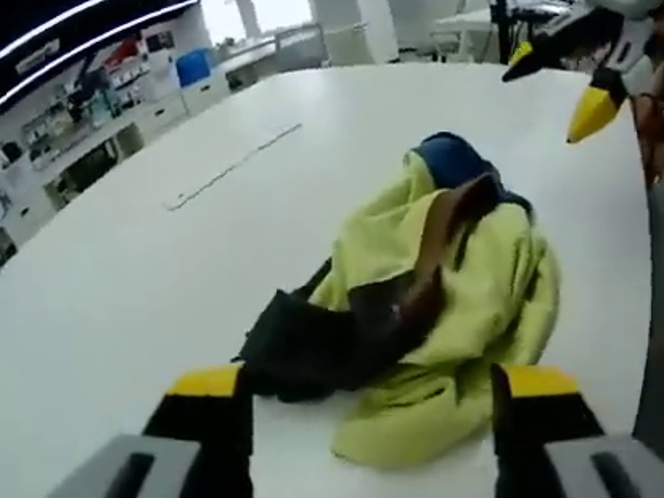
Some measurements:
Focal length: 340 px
The distance from the camera to the spot at (x=232, y=28) minus the distance to the spot at (x=230, y=187) comes out to 5.165 m.
Along the optical axis, the white desk near (x=113, y=285) is offset behind the spot at (x=389, y=338) by 0.203 m.
The segment joining the white desk near (x=113, y=285) and the spot at (x=291, y=66) has a length of 2.668 m.
The scene depth at the spot at (x=362, y=347) is 0.184 m.
